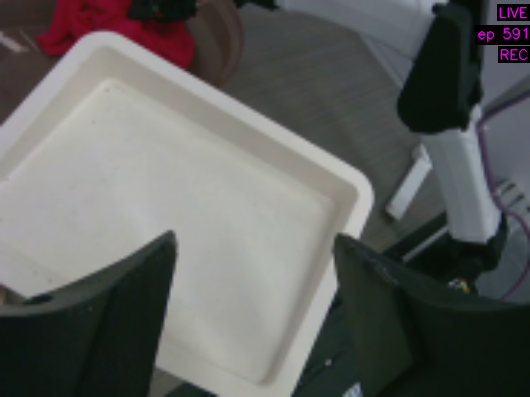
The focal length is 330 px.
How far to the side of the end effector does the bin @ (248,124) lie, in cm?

0.9 centimetres left

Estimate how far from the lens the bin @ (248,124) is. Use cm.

26.4 centimetres

